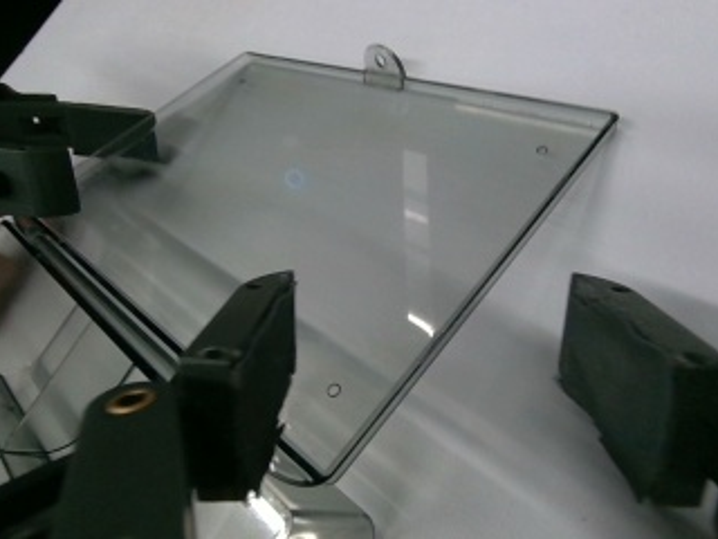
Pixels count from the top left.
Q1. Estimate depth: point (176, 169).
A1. Roughly 236 mm

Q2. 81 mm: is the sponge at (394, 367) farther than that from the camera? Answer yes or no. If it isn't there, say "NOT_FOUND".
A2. NOT_FOUND

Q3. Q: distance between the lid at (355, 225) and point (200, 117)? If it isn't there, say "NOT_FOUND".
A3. Roughly 125 mm

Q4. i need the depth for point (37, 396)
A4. Roughly 208 mm

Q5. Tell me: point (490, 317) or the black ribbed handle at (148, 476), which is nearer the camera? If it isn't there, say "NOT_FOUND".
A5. NOT_FOUND

